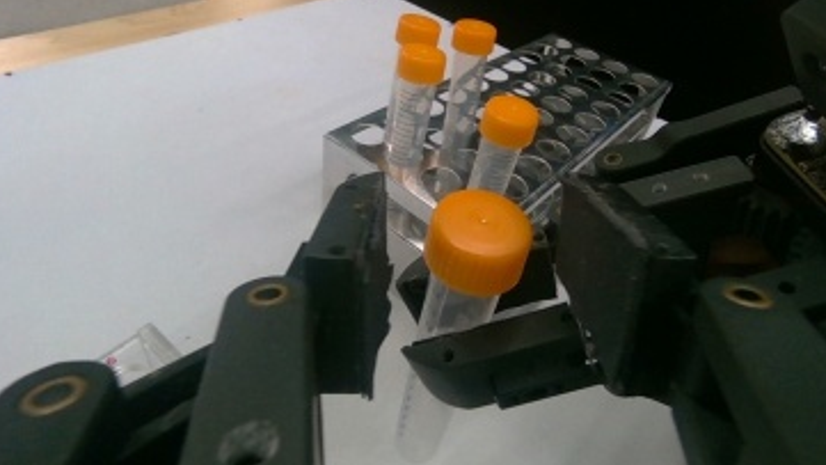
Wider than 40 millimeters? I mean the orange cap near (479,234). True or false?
False.
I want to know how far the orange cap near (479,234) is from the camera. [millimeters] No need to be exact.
101
